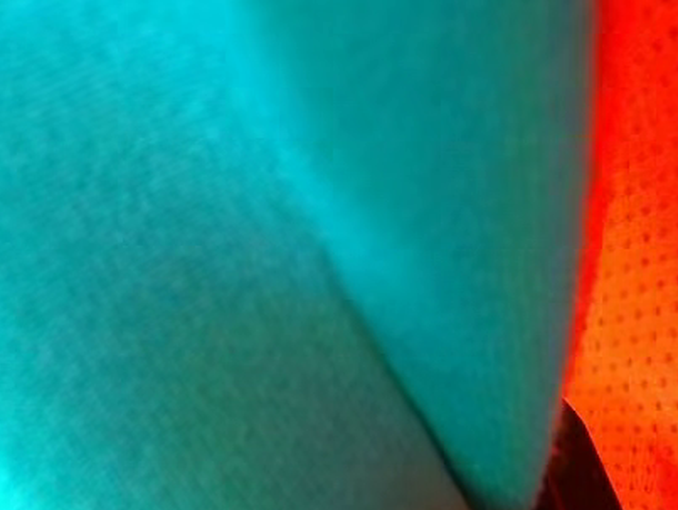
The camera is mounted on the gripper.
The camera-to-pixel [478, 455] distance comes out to six centimetres.
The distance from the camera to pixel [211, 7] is five centimetres.
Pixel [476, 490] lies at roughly six centimetres from the camera.
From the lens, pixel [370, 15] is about six centimetres away.
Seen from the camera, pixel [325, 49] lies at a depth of five centimetres.
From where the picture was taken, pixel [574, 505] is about seven centimetres away.
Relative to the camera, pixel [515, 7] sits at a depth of six centimetres.
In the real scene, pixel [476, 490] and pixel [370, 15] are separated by four centimetres, point to point.
